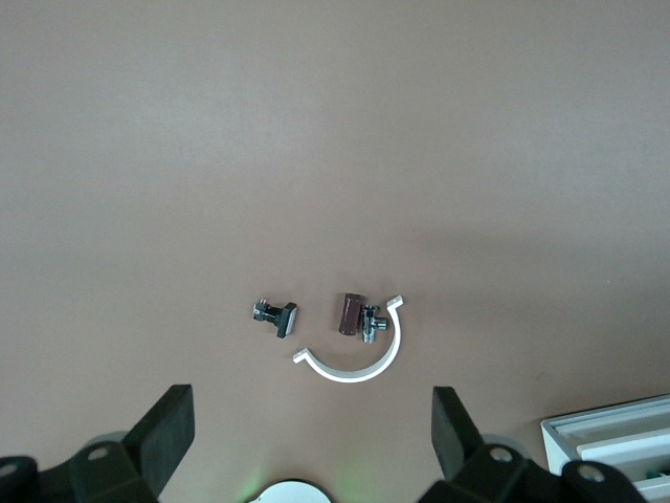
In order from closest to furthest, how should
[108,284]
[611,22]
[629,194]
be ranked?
[611,22]
[629,194]
[108,284]

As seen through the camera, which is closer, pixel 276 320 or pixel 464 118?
pixel 464 118

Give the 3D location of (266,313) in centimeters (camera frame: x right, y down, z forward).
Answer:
(-11.3, 9.1, 63.7)

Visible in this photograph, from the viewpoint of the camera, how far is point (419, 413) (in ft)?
2.240

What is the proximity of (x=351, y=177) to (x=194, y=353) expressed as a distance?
38.7 centimetres

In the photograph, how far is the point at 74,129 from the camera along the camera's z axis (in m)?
0.608

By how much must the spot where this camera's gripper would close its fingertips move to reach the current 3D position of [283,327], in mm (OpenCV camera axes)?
(-75, 48, 465)

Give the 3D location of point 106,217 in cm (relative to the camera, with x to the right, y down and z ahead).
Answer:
(-36.5, -6.1, 63.3)

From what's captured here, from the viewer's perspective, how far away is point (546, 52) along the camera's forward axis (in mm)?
567

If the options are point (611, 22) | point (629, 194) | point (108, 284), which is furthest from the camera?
point (108, 284)

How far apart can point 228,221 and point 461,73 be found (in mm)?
406

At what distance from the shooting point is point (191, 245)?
2.094 ft

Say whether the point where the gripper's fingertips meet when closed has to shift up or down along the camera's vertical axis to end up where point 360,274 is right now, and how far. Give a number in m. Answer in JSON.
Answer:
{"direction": "up", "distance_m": 0.034}

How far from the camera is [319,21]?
1.863 feet

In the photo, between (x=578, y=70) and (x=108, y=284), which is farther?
(x=108, y=284)

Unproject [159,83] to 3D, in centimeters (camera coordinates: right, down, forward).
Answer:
(-26.2, -25.3, 59.1)

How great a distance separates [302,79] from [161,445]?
55.7 cm

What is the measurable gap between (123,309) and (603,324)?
30.64 inches

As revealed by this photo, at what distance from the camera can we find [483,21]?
56.1 cm

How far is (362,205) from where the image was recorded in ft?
2.026

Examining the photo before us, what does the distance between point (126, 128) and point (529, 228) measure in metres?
0.629

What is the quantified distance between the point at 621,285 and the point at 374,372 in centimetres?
41.1

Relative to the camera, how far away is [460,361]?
0.662 metres

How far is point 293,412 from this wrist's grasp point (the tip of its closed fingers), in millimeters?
567

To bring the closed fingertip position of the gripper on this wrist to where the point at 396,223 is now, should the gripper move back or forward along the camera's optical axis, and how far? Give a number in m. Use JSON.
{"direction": "forward", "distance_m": 0.457}

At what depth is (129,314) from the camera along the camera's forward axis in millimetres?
664
